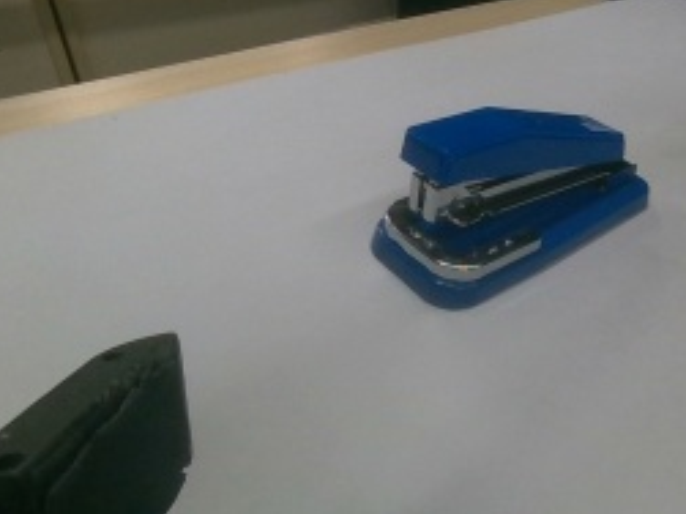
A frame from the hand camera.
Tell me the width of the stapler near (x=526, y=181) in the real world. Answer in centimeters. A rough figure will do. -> It measures about 7 cm.
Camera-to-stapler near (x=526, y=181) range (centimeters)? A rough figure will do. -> About 24 cm.
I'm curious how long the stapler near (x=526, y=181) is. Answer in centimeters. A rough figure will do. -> 11 cm, roughly.
